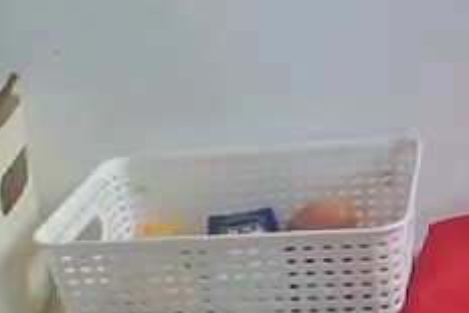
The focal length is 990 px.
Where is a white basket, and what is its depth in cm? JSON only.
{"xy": [288, 299], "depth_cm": 54.3}
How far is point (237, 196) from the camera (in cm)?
67.4
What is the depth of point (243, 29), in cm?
64.8
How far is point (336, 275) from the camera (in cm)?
52.9
